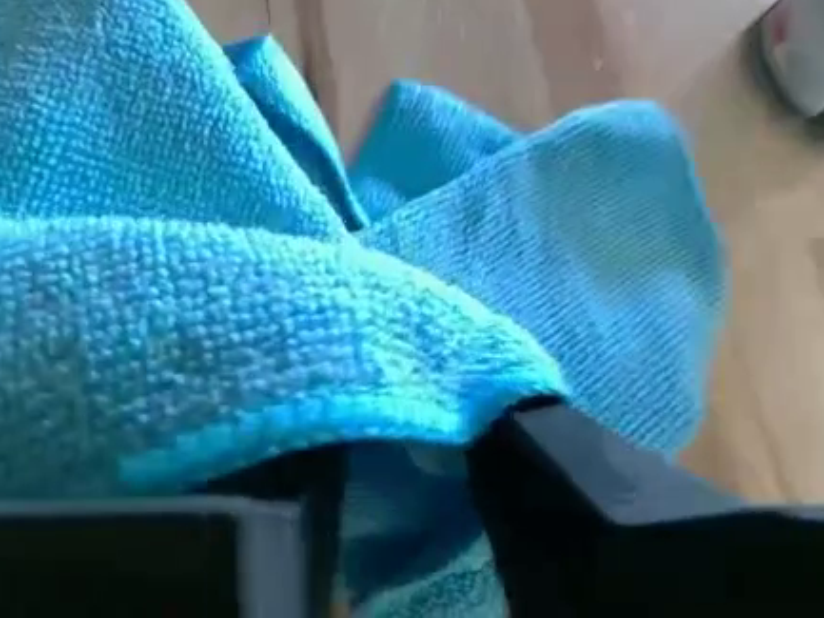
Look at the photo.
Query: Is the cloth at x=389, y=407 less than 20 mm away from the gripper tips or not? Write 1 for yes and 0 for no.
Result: 0
